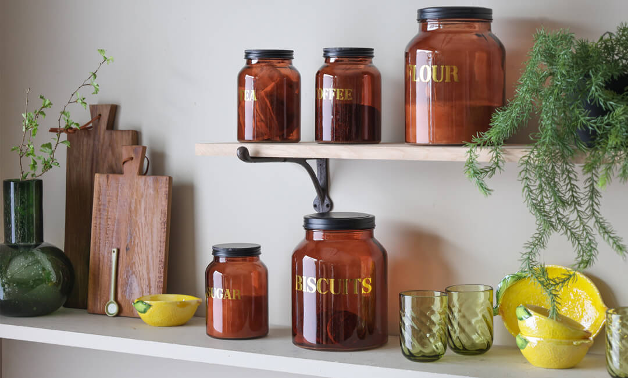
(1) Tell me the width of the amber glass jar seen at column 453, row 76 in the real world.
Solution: The width of the amber glass jar seen at column 453, row 76 is 15 centimeters.
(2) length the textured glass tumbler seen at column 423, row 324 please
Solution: The real-world length of the textured glass tumbler seen at column 423, row 324 comes to approximately 11 centimeters.
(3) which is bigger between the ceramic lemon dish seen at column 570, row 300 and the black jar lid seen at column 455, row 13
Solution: Judging true size, the larger of the ceramic lemon dish seen at column 570, row 300 and the black jar lid seen at column 455, row 13 is the ceramic lemon dish.
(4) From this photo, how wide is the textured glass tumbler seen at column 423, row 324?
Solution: To grasp the textured glass tumbler seen at column 423, row 324, the gripper must open about 7 centimeters.
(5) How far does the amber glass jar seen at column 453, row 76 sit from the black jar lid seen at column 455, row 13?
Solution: distance from the black jar lid seen at column 455, row 13 to the amber glass jar seen at column 453, row 76 is roughly 9 centimeters
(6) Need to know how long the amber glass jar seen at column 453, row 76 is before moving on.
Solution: Physically, the amber glass jar seen at column 453, row 76 is about 21 centimeters in length.
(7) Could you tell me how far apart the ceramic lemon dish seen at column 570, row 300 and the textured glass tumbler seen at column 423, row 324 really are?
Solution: The ceramic lemon dish seen at column 570, row 300 and the textured glass tumbler seen at column 423, row 324 are 24 centimeters apart.
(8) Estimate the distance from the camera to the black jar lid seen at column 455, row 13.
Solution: Seen from the camera, the black jar lid seen at column 455, row 13 lies at a depth of 163 centimeters.
